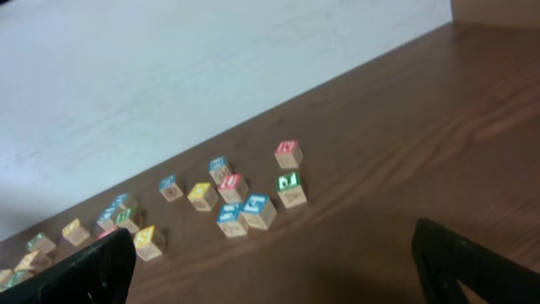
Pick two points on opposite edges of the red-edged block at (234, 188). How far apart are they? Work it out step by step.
Actual span ≈ 3.9 cm
Endpoints: (221, 195), (246, 183)
Span in the image = √((246 - 221)² + (195 - 183)²) = 28 px
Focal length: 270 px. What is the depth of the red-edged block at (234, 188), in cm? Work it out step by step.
Distance from the camera = focal length · actual span / span in the image = 270 · 3.9 / 28 = 37.6 cm
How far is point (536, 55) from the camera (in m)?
0.403
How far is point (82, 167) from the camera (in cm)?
59.5
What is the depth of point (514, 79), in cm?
38.0
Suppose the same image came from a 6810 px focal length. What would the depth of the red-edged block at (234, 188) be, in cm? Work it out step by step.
Distance from the camera = focal length · actual span / span in the image = 6810 · 3.9 / 28 = 948.5 cm
